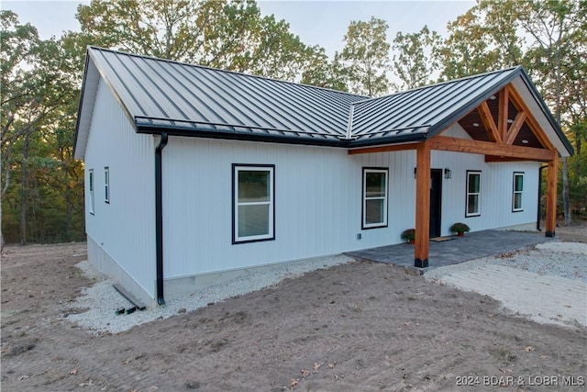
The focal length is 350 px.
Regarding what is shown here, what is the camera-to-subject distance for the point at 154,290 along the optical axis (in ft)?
19.3

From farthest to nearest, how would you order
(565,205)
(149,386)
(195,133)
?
(565,205) > (195,133) > (149,386)

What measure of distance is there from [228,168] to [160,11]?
1801 centimetres

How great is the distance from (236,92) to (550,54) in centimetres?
1708

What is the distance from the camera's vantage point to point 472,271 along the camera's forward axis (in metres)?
7.09

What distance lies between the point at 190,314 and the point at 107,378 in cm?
171

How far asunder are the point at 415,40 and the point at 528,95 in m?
19.0

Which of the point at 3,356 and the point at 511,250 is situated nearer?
the point at 3,356

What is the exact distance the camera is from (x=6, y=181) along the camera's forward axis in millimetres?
18812

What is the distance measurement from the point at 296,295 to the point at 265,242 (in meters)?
1.66

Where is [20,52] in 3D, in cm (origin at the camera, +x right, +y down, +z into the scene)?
(-1248, -655, 1620)

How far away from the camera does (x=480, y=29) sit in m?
19.7

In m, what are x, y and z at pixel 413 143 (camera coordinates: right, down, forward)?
(2.41, -1.05, 7.12)

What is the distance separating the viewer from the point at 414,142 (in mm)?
6977

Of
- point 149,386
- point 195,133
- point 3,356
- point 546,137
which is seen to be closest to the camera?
point 149,386

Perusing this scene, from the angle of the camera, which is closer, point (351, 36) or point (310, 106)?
point (310, 106)

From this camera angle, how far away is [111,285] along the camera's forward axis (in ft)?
26.4

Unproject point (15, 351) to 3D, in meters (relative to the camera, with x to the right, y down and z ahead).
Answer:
(-3.73, 2.08, 4.74)

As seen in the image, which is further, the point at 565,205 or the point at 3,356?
the point at 565,205

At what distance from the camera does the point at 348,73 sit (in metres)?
26.7

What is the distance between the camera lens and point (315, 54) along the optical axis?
2486cm

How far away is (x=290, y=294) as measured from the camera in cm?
597

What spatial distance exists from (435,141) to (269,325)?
473 cm
